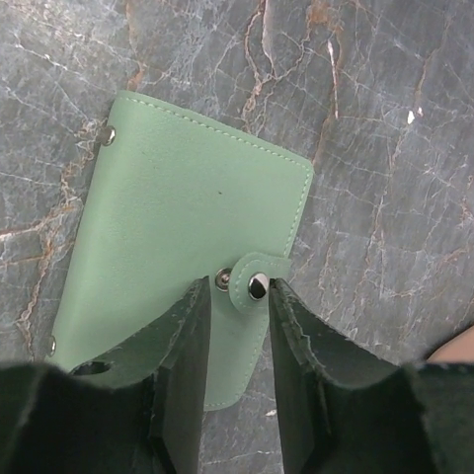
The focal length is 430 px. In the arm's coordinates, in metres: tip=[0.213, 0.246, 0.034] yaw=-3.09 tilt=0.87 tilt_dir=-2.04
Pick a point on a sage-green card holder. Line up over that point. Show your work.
Sage-green card holder: at (195, 206)
Where the gripper would land: (239, 286)
Error right in the image: about -0.012 m
Error up in the image: about 0.028 m
Image right, in the arm's axes = (cos(yaw), sin(yaw)) = (cos(-3.09), sin(-3.09)) = (-0.999, -0.052)
Image up, in the arm's axes = (-sin(yaw), cos(yaw)) = (0.052, -0.999)
Move = error right * image right + error up * image up = -0.012 * (-0.999, -0.052) + 0.028 * (0.052, -0.999) = (0.013, -0.027) m
Goal = tip + move = (0.213, 0.246) + (0.013, -0.027) = (0.226, 0.219) m
Length of the move = sqrt(0.013^2 + (-0.027)^2) = 0.030 m
Lined up to begin with (within 0.02 m)? 0.030 >= 0.02, so no
